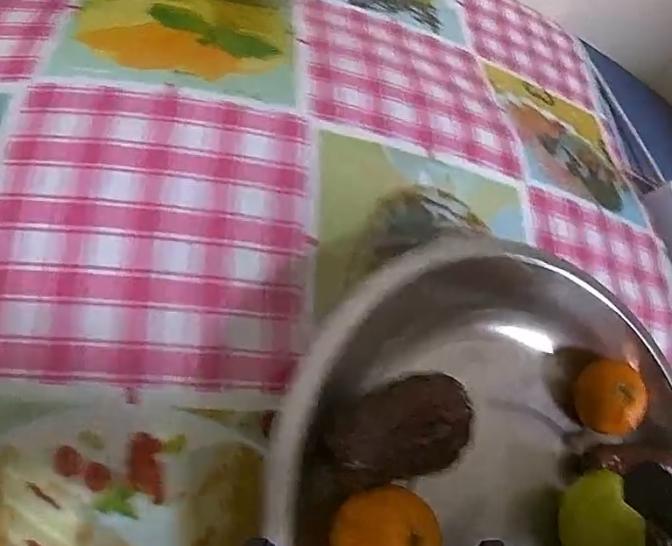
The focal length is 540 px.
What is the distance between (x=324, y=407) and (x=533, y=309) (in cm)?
12.0

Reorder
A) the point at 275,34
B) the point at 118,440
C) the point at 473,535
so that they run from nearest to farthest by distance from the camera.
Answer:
the point at 118,440 < the point at 473,535 < the point at 275,34

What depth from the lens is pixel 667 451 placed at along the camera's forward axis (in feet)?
0.73

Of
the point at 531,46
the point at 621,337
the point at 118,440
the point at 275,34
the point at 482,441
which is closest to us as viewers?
the point at 118,440

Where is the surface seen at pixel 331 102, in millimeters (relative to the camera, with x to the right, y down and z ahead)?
(-3, -82, 249)

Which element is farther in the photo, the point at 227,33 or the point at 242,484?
the point at 227,33

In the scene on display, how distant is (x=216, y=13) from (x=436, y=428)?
0.23 meters

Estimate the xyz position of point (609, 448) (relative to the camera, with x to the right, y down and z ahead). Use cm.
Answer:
(12.8, 7.6, 21.8)

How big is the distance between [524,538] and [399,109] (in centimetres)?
21.3

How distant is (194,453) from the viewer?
16.3cm

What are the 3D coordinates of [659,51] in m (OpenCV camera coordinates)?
(0.323, -0.256, 0.460)

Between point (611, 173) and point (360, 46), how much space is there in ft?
0.65

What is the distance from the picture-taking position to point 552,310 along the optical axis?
0.24 meters

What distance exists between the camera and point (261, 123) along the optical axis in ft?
0.75

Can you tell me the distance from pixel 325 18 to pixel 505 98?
12.6 cm

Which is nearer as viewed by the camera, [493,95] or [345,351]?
[345,351]

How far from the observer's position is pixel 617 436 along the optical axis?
240 mm

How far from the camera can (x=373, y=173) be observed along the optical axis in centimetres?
24.0

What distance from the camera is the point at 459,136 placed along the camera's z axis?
0.907 ft

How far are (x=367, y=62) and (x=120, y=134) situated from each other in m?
0.14

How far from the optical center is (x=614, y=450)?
0.22 metres

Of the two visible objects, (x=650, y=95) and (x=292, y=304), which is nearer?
(x=292, y=304)

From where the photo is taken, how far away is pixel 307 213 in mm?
218
